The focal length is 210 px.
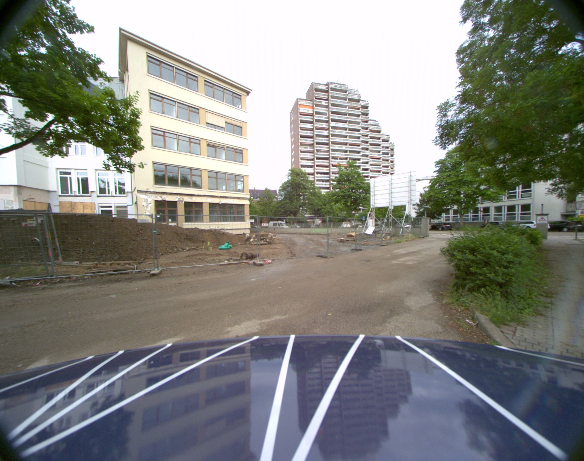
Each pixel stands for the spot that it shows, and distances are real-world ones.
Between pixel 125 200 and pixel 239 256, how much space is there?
24.6 meters

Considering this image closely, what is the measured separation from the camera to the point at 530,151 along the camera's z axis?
5176 millimetres

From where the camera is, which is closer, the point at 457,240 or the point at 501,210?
the point at 457,240

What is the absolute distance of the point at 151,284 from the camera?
242 inches

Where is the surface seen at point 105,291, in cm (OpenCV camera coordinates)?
(-504, 159, 552)

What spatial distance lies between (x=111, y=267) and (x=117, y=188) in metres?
24.7

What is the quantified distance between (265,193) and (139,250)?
3859 centimetres

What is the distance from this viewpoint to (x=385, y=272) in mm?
6632

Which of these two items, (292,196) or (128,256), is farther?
(292,196)

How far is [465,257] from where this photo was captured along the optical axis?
353cm

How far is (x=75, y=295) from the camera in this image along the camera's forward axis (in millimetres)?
5233

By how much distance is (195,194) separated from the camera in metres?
25.2

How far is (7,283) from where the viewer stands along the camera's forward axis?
18.8 feet

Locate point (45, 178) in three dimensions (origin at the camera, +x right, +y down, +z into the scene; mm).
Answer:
(-28388, -6194, 23481)

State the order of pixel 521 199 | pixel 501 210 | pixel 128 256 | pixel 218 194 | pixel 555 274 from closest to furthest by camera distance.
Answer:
pixel 555 274 < pixel 128 256 < pixel 218 194 < pixel 521 199 < pixel 501 210

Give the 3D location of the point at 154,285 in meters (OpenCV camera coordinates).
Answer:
(-4.09, 1.55, 6.07)

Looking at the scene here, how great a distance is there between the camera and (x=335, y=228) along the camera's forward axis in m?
29.5

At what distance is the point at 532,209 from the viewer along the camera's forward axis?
109ft

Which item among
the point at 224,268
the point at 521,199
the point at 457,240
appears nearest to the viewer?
the point at 457,240

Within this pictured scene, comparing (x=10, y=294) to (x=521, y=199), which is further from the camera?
(x=521, y=199)

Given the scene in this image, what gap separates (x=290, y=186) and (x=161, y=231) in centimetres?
3047

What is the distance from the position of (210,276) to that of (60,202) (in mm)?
30889

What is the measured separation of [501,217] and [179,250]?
51.2 meters
